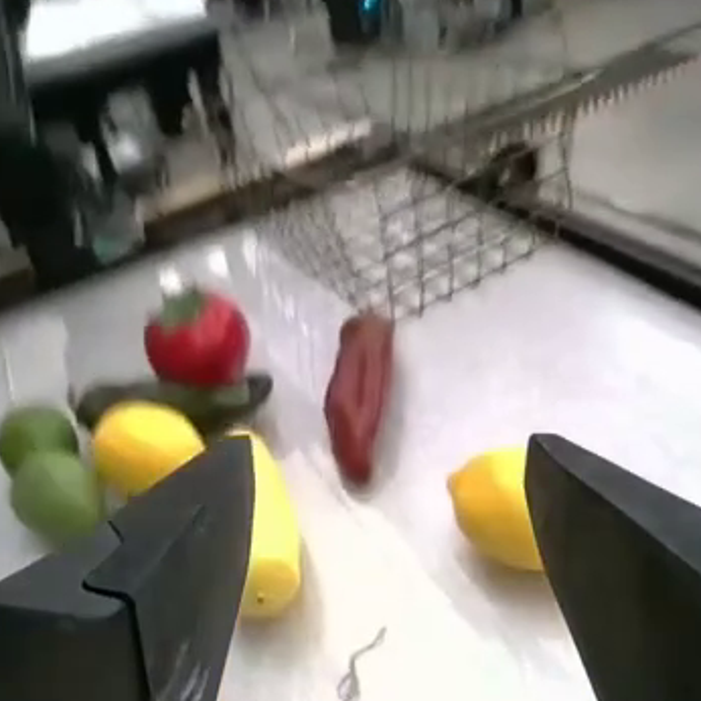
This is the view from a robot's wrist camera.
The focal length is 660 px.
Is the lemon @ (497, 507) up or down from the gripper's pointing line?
down
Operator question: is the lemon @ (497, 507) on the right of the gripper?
yes
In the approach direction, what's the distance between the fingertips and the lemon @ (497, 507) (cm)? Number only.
14.0
